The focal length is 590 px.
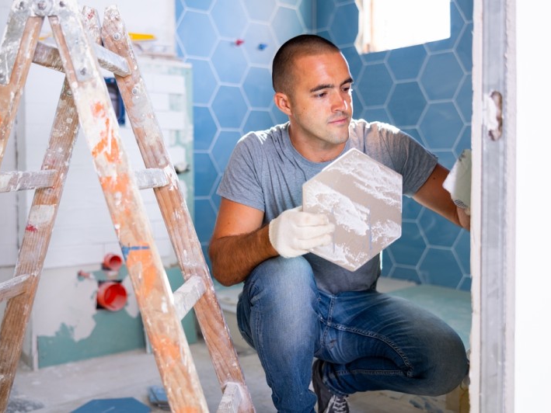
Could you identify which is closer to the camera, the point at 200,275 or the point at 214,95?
the point at 200,275

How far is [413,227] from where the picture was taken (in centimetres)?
303

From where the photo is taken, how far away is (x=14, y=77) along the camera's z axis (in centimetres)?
107

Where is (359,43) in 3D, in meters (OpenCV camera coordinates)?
(0.46, -0.89, 3.23)

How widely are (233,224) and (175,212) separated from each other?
0.87 feet

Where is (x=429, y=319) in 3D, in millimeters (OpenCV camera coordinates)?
(395, 291, 1529)

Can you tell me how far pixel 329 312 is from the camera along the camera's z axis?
1609mm

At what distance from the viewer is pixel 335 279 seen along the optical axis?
1650 mm

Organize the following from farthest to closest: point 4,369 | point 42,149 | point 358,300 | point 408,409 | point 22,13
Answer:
point 42,149
point 408,409
point 358,300
point 4,369
point 22,13

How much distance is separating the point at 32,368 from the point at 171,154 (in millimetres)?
1054

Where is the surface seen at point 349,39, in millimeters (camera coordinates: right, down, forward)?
(409, -924, 3298)

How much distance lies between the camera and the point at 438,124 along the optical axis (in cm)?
289

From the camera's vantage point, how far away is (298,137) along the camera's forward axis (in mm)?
1711

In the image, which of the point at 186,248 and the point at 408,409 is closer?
the point at 186,248

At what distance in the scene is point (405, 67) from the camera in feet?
9.92

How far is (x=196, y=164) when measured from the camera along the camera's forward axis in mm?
3061

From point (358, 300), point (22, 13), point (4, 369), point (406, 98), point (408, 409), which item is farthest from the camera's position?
point (406, 98)

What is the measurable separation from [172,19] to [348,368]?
1860 millimetres

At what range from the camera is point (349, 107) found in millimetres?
1639

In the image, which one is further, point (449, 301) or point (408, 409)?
point (449, 301)

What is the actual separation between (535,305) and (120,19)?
3.25 feet

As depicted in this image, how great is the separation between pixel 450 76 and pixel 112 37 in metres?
1.97

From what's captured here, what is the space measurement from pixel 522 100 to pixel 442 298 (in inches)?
81.3
